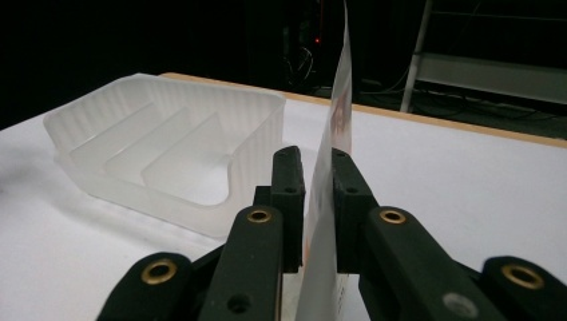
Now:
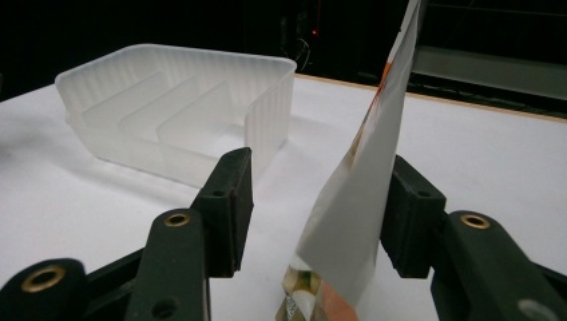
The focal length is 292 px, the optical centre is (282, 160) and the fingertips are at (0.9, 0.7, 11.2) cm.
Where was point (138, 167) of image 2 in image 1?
[127, 206]
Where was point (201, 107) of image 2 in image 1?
[190, 143]
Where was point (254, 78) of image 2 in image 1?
[246, 110]
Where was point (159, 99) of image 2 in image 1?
[149, 135]
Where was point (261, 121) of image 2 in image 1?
[248, 162]
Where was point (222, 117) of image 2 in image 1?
[215, 146]
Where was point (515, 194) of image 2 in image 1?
[516, 234]
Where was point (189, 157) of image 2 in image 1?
[175, 201]
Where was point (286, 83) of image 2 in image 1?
[277, 117]
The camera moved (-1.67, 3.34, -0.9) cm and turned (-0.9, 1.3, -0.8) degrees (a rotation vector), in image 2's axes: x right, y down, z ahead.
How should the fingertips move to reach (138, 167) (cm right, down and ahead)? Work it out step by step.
Match in image 1: (127, 206)
Lens distortion: small
With the camera's turn undone = (127, 206) rotated by (0.9, -1.3, 0.8) degrees = (118, 200)
Parallax in y = 200 − 167 = 33 px
Pixels from centre = 200 − 160 = 40 px
Depth = (focal length × move down − pixels from centre × move ahead) ÷ parallax = (292 × 3.34 − 40 × (-0.9)) ÷ 33 = (975.28 − (-36)) ÷ 33 = 1011.28 ÷ 33 = 30.6 cm
Right of the camera ≈ -15.3 cm
Down from the camera ≈ 0.8 cm
Offset = (right, down, depth) − fingertips = (-15.3, 0.8, 30.6) − (0.9, 0.7, 11.2) = (-16.2, 0.1, 19.4) cm
Is that point where the fingertips would close? no
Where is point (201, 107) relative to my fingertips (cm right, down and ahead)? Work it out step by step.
Match in image 1: (190, 143)
Lens distortion: small
With the camera's turn undone = (190, 143) rotated by (0.9, -1.3, 0.8) degrees = (183, 137)
Parallax in y = 137 − 107 = 30 px
Pixels from centre = 137 − 160 = -23 px
Depth = (focal length × move down − pixels from centre × move ahead) ÷ parallax = (292 × 3.34 − (-23) × (-0.9)) ÷ 30 = (975.28 − 20.7) ÷ 30 = 954.58 ÷ 30 = 31.8 cm
Right of the camera = (x − centre x) × depth ÷ focal length = (201 − 282) × 31.8 ÷ 292 = -8.8 cm
Down from the camera = (y − centre y) × depth ÷ focal length = (107 − 160) × 31.8 ÷ 292 = -5.8 cm
Offset = (right, down, depth) − fingertips = (-8.8, -5.8, 31.8) − (0.9, 0.7, 11.2) = (-9.7, -6.5, 20.6) cm
Is that point where the fingertips would close? no
